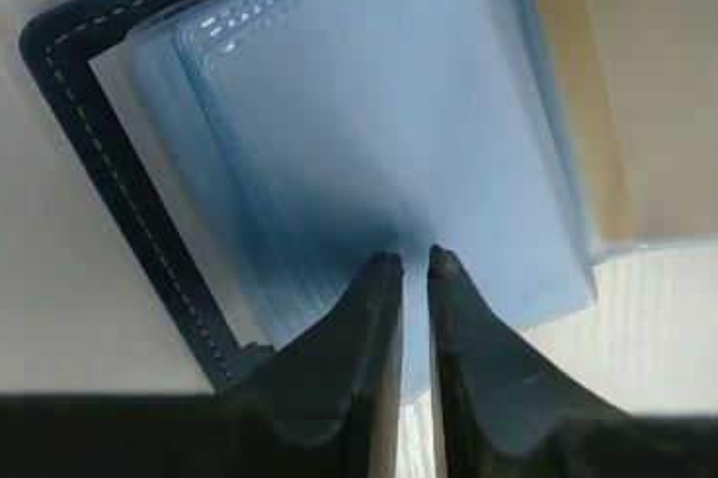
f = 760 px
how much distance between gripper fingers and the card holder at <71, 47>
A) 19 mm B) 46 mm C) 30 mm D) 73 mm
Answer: D)
